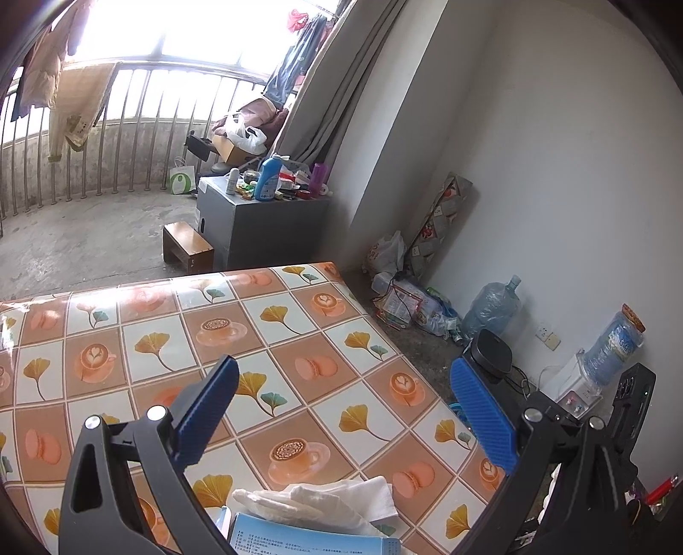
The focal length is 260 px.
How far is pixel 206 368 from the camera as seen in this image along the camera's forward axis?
27.9cm

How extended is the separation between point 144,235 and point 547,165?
2.315 meters

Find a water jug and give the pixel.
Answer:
(490,308)

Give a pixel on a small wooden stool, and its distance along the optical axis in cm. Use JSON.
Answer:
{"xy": [187, 247], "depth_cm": 92.6}

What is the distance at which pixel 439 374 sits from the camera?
1114 millimetres

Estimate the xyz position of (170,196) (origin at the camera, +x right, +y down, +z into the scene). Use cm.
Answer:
(-131.5, -70.0, 160.7)

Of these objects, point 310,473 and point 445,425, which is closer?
point 310,473

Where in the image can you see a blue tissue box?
[316,540]

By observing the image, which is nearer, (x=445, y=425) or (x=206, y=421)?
(x=206, y=421)

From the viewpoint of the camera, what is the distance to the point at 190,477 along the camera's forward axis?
17.0 cm

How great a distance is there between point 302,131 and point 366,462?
55.51 inches

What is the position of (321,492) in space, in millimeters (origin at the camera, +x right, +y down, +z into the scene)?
(-17, 173, 171)

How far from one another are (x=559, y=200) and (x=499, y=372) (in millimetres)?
1016

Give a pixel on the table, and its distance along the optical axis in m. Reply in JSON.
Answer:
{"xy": [179, 324], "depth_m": 0.311}

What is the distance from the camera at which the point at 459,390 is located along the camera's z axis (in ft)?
0.305

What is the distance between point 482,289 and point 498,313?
0.606ft

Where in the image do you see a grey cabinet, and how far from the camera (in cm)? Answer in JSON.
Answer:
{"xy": [260, 226], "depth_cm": 101.6}

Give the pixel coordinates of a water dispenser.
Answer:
(598, 366)

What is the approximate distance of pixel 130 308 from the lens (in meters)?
0.290

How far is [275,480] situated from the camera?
0.670 ft

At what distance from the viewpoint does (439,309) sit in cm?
142.9

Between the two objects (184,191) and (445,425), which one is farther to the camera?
(184,191)

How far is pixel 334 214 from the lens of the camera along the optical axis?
55.09 inches
